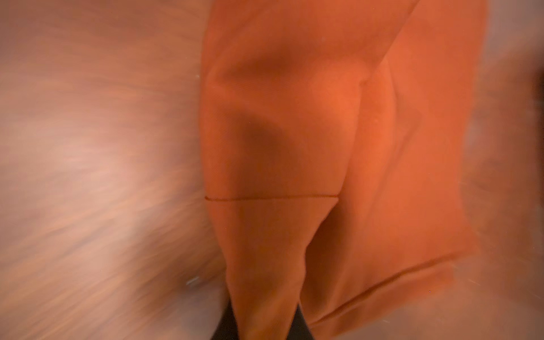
Which one is more in the foreground, the point at 373,227 or the point at 139,12?
(A) the point at 139,12 (B) the point at 373,227

A

Which one is more in the foreground, the point at 134,25 or the point at 366,176?
(A) the point at 366,176 (B) the point at 134,25

B

Which one is more in the foreground, the point at 416,62 or the point at 253,298?
(A) the point at 253,298 (B) the point at 416,62

A

Measure the straight-line distance from the point at 139,12 to the point at 253,298.
(A) 3.3 inches (B) 4.8 inches

B

Depth reading at the point at 451,192?
(A) 3.4 inches (B) 6.9 inches

B

Determine the distance from the point at 416,62 to the point at 366,176.
(A) 6.2 inches (B) 3.4 inches

B

